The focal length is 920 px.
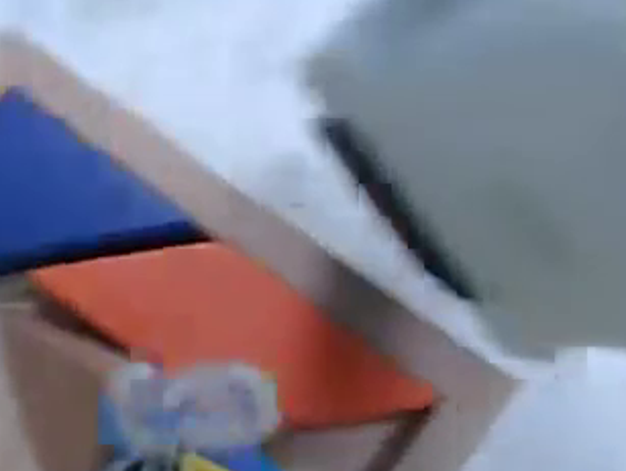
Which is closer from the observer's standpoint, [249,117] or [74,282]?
[74,282]

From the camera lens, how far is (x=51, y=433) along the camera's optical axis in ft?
0.513

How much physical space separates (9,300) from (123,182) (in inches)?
1.22

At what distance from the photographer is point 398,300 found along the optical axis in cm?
16.2

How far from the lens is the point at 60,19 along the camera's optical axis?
0.193m

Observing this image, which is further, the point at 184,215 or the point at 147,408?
the point at 184,215

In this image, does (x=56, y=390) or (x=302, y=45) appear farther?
(x=302, y=45)

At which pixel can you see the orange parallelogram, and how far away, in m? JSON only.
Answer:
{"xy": [229, 325], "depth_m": 0.159}

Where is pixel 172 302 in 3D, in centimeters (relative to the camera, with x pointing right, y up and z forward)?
(-2.5, -1.2, 16.1)

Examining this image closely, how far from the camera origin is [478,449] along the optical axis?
0.503ft

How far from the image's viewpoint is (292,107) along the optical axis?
18.5 cm

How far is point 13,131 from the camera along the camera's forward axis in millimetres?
173

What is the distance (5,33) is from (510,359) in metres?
0.115

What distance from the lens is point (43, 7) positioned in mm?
194

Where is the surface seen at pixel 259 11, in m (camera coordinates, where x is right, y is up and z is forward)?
(-0.011, 0.046, 0.193)

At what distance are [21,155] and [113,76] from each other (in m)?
0.028

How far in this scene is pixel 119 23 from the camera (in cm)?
19.2

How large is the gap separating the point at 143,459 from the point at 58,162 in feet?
0.244
